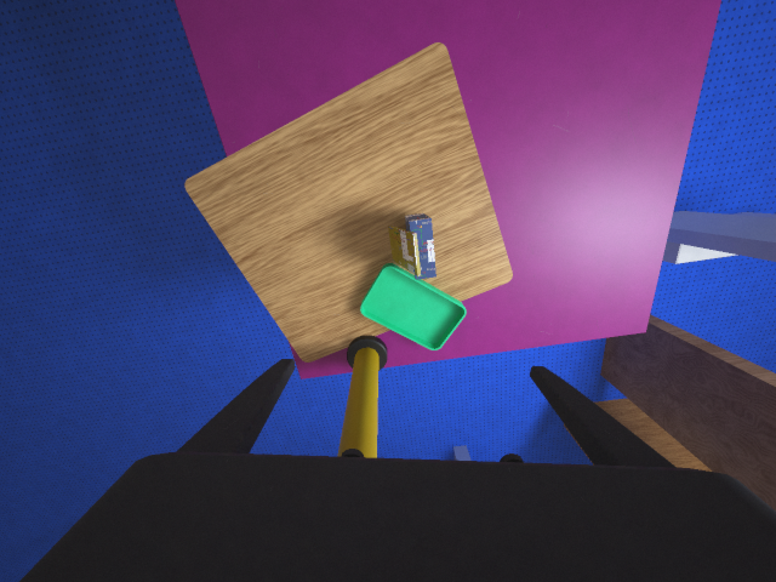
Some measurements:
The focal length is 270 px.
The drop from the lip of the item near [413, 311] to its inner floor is 2.0 centimeters.
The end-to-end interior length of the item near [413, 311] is 18.6 centimeters.
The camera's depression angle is 69 deg.
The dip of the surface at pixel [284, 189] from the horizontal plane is 0 deg.
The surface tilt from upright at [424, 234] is 90 deg.
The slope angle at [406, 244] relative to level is 73 deg.
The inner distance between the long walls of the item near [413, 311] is 11.1 centimeters.
